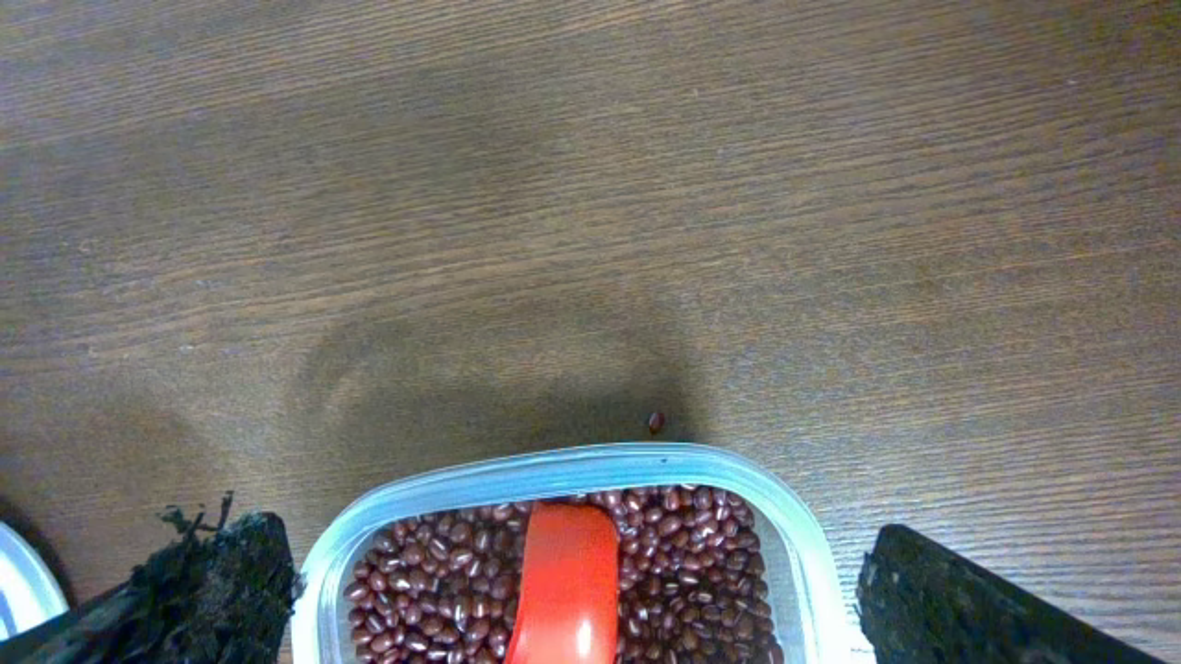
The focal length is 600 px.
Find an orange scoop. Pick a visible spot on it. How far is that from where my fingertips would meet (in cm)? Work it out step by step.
Where the fingertips would meet: pixel (583, 550), depth ≈ 9.5 cm
Orange scoop: pixel (567, 609), depth ≈ 17.8 cm
Forward = object depth - fingertip depth = 17.8 - 9.5 = 8.3 cm
Right of the fingertips ≈ -0.5 cm
Down from the fingertips ≈ 4.8 cm
Total distance = √(forward² + right² + down²) = √(8.3² + (-0.5)² + 4.8²) = 9.6 cm
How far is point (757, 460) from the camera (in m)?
0.24
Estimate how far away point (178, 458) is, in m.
0.26
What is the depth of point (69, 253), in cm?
27.1
